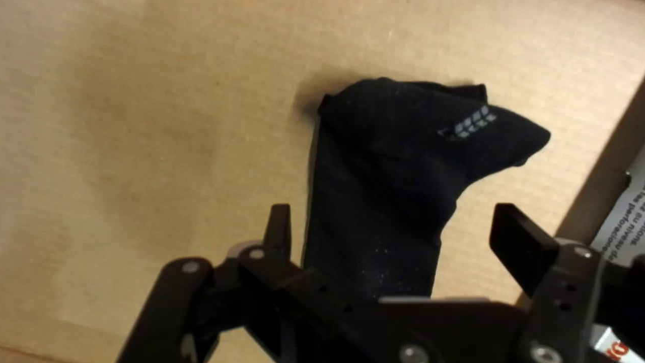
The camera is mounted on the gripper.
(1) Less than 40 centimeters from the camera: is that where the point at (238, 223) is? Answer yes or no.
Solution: yes
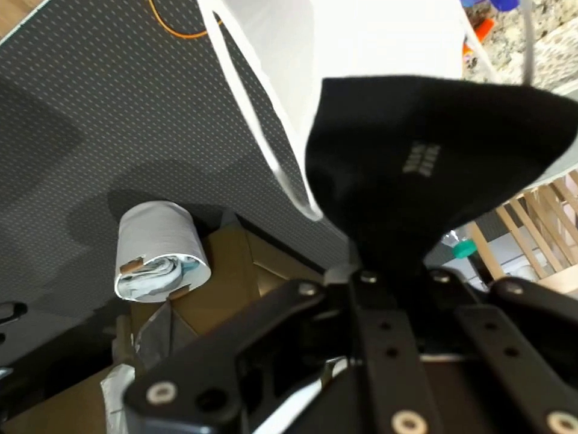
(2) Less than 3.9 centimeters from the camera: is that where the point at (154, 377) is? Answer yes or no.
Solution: no
